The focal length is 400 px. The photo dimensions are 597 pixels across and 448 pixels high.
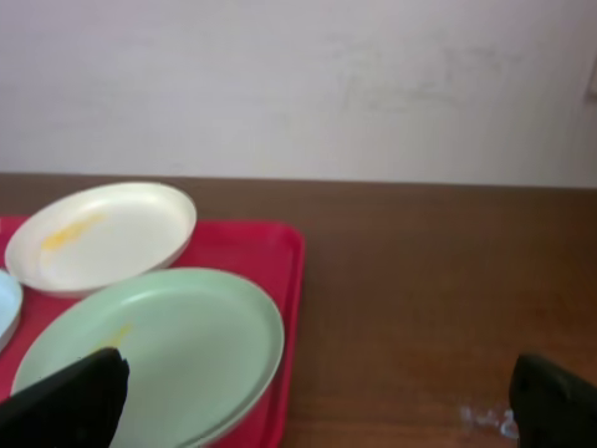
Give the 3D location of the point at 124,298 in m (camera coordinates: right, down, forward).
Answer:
(-0.156, 0.067, 0.370)

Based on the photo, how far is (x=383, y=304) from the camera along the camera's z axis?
0.371 metres

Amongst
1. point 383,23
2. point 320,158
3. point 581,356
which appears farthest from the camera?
point 320,158

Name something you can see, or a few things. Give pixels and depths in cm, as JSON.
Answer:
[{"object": "cream plate", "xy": [102, 237], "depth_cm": 47.2}]

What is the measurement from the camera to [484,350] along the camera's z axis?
1.049ft

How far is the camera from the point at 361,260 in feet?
1.418

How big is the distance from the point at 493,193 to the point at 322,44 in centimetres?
31.8

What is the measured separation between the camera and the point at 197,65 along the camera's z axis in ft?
1.846

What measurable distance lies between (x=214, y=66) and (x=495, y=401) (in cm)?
51.2

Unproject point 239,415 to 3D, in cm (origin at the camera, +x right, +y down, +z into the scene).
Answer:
(-3.7, 12.2, 26.0)

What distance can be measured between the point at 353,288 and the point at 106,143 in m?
0.469

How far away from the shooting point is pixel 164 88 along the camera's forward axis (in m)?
0.585

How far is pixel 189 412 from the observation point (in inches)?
11.00

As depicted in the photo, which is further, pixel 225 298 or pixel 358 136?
pixel 358 136

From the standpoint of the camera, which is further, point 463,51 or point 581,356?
point 463,51

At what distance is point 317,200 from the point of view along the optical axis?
558 millimetres

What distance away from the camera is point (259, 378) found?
11.75 inches

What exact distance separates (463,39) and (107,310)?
509 mm
